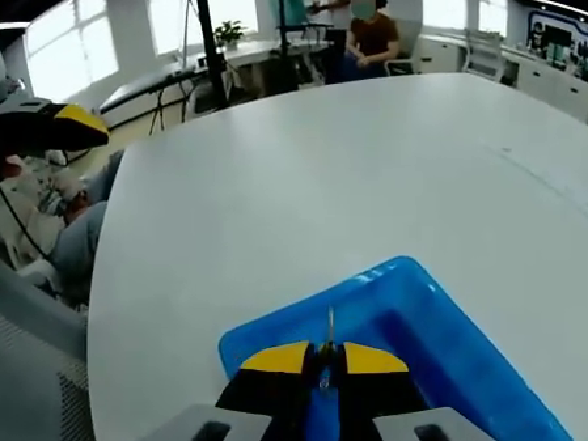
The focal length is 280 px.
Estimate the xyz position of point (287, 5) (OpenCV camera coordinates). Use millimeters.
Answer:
(-84, -1380, 1389)

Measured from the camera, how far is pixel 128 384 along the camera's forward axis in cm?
15.7

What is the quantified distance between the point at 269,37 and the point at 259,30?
0.184 m

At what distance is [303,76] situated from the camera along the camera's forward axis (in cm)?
218.3

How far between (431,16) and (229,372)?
549.2 centimetres

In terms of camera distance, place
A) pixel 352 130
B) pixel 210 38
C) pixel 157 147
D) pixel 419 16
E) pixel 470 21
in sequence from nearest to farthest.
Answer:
pixel 352 130, pixel 157 147, pixel 210 38, pixel 419 16, pixel 470 21

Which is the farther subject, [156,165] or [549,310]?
[156,165]

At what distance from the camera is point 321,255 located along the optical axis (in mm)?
236

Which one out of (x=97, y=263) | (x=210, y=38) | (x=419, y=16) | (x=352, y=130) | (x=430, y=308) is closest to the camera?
(x=430, y=308)

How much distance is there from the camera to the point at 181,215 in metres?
0.308

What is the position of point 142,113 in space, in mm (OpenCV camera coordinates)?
(-2333, -1565, 3484)

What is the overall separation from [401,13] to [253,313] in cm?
412.5

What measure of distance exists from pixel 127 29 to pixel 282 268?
4369 mm

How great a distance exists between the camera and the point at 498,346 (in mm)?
142

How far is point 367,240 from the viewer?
0.243 meters

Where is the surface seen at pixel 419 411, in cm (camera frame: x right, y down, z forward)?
(3.0, 4.9, 5.2)

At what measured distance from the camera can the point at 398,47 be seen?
5.226 ft

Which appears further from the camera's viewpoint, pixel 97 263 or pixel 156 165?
pixel 156 165

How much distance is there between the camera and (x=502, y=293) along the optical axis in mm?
172

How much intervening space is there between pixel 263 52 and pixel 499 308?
6.691ft

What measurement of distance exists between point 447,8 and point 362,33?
384.6 cm

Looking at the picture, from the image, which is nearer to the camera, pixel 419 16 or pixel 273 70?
pixel 273 70

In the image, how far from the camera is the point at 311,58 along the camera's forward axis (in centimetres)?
193.5
